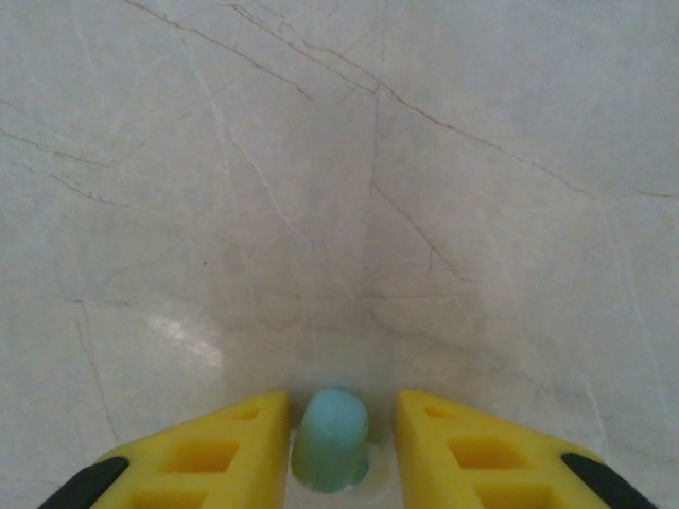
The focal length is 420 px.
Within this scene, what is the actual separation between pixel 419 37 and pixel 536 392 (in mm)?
76

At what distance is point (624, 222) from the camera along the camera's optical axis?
7.9 centimetres

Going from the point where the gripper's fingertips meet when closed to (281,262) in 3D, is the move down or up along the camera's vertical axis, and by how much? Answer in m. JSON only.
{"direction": "up", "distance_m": 0.034}

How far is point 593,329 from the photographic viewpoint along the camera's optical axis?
0.280 ft

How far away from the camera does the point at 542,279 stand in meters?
0.083

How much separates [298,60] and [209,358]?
64mm

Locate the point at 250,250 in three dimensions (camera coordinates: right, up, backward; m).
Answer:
(-0.017, 0.001, -0.084)

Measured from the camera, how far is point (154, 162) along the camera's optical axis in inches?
3.17

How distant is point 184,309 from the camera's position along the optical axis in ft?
0.292

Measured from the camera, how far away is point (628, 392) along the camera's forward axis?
3.51 inches

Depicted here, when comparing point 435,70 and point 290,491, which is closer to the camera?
point 435,70

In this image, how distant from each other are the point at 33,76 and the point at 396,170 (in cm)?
7.0

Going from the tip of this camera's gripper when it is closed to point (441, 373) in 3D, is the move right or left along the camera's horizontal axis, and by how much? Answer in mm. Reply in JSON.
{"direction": "right", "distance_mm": 22}

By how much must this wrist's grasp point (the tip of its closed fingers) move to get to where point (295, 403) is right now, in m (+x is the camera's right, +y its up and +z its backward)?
(-0.010, 0.002, -0.001)

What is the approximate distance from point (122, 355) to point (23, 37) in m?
0.065

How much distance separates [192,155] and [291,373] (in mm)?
50

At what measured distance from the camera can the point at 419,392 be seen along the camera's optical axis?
0.286 feet

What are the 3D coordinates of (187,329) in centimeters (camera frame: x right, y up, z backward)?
(-3.2, -1.6, -9.0)

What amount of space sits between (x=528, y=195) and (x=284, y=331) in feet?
0.183

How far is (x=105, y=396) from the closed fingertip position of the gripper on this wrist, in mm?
55

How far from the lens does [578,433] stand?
0.304 ft

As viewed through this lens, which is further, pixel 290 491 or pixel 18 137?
pixel 290 491

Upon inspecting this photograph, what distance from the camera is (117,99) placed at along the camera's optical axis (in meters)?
0.077

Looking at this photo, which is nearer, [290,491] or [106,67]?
[106,67]

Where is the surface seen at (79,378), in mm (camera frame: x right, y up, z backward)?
(-59, -28, -95)
